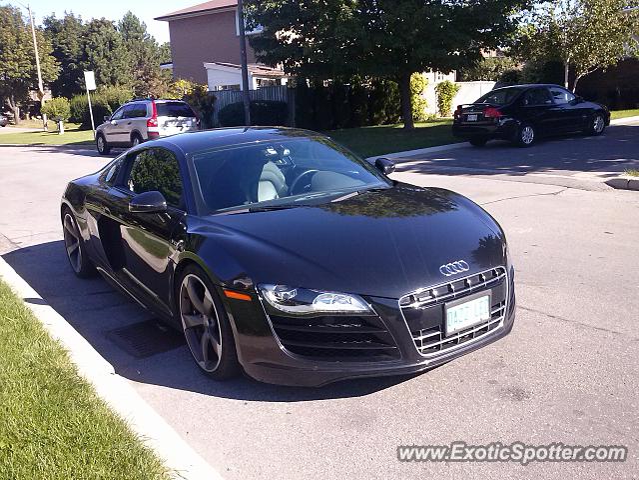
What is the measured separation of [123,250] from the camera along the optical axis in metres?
5.15

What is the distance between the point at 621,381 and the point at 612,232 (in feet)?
13.2

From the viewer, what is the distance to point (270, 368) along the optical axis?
137 inches

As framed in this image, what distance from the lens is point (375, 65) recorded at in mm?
19984

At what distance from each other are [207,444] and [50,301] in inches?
126

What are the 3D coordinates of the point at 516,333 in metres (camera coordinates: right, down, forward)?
(1.38, 0.65, 4.45)

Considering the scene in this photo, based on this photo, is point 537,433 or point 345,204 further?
point 345,204

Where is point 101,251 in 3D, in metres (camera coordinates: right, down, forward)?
(-1.89, 0.10, 5.52)

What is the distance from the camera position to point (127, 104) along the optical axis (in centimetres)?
2100

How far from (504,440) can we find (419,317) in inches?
28.7

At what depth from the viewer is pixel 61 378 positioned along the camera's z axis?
378 cm

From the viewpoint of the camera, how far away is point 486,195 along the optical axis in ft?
32.6

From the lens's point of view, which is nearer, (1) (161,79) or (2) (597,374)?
(2) (597,374)

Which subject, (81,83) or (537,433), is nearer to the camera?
(537,433)

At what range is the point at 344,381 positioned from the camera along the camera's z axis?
3.86 metres

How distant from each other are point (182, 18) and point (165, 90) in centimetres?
1222

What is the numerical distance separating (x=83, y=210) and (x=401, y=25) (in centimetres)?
1453

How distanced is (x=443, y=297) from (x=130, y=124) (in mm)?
18421

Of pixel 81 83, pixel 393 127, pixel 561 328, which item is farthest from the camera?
pixel 81 83

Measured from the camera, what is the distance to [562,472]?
2.89 metres

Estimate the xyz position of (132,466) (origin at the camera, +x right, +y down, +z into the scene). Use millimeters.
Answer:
(-846, 1022, 2881)

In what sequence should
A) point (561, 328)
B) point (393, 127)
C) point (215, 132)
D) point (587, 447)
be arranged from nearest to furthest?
point (587, 447) < point (561, 328) < point (215, 132) < point (393, 127)

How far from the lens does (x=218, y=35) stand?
126 feet
